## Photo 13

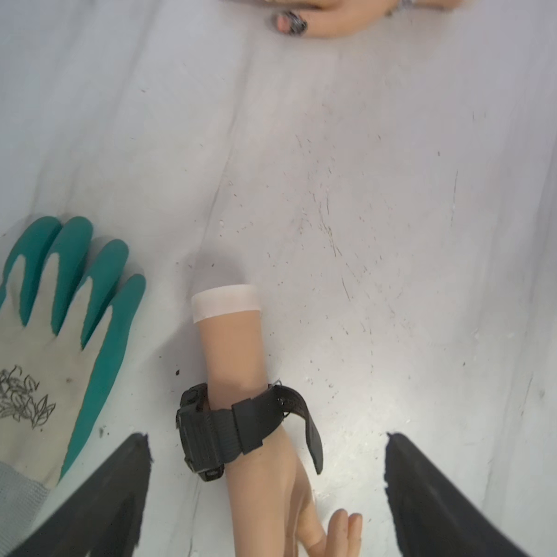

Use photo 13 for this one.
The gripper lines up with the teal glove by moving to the left.
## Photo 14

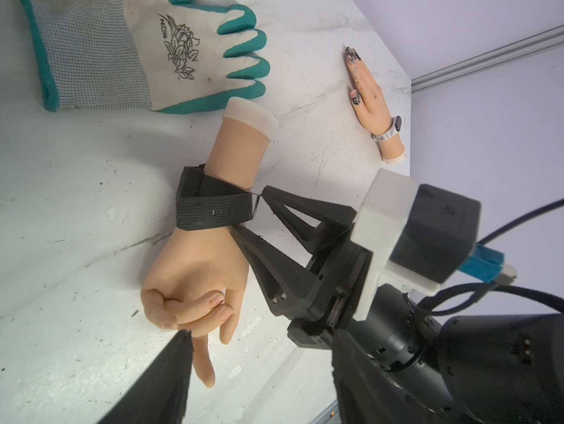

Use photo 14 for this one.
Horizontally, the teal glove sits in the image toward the left.
